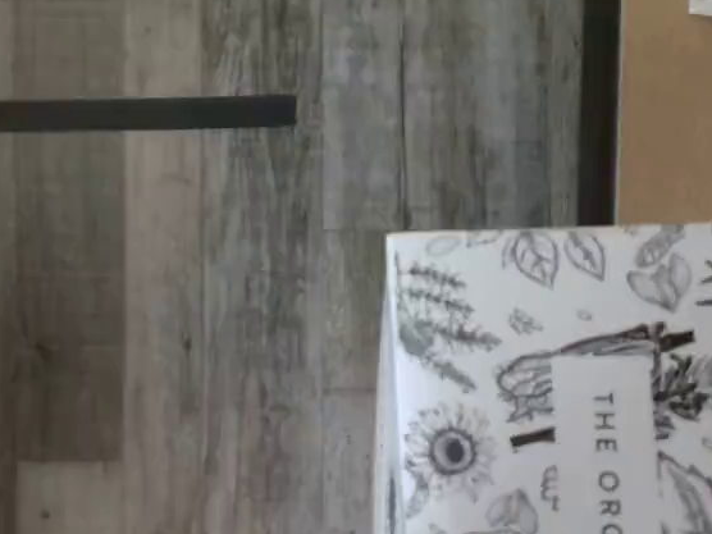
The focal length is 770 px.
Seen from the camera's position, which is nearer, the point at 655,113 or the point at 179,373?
the point at 655,113

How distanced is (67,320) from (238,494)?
0.146 metres

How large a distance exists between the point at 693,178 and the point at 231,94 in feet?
0.854

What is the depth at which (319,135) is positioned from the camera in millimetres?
461

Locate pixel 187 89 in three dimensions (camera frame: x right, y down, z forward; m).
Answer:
(-0.100, -0.105, 0.465)

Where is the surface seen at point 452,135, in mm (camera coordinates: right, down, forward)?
(57, -78, 460)

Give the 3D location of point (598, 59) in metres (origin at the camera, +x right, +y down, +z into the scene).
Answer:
(0.139, -0.119, 0.448)

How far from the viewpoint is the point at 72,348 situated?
1.519 ft

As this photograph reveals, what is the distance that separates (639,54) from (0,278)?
0.377 m

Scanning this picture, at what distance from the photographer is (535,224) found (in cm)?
45.9

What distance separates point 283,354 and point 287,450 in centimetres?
5.7

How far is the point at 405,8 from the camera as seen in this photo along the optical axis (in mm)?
462

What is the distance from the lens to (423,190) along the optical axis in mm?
459

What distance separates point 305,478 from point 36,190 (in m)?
0.234

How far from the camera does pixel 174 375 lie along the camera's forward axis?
46.1cm

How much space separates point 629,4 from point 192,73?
245 millimetres

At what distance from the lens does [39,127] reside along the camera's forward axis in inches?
18.39

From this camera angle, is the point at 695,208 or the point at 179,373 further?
the point at 179,373

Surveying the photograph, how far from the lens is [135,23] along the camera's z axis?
46.7 cm

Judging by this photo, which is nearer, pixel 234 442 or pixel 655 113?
pixel 655 113

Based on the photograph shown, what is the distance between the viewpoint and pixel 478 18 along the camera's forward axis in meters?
0.461
